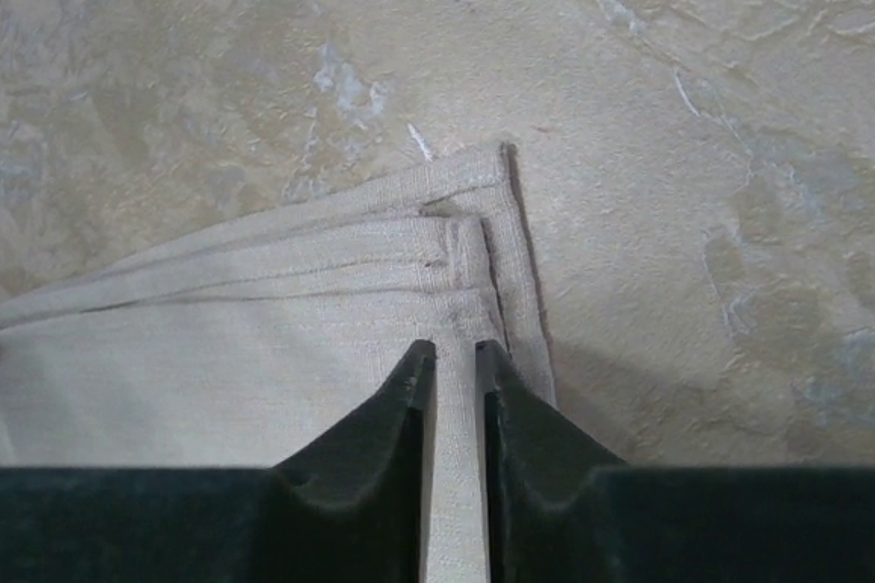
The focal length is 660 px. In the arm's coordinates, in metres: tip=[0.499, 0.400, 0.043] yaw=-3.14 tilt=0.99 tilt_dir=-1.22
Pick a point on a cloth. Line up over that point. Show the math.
Cloth: pixel (193, 356)
Where the gripper would land: (494, 345)
Error right in the image ≈ -0.109 m
Error up in the image ≈ -0.008 m
Image right, in the arm's axes = (cos(yaw), sin(yaw)) = (cos(-3.14), sin(-3.14)) = (-1.000, -0.002)
Image up, in the arm's axes = (-sin(yaw), cos(yaw)) = (0.002, -1.000)
Move = error right · image right + error up · image up = -0.109 · (-1.000, -0.002) + (-0.008) · (0.002, -1.000) = (0.109, 0.008) m
Goal = tip + move = (0.499, 0.400) + (0.109, 0.008) = (0.608, 0.408) m
Distance to move = √(0.109² + 0.008²) = 0.109 m
Lined up before the move (within 0.02 m)? 0.109 ≥ 0.02, so no
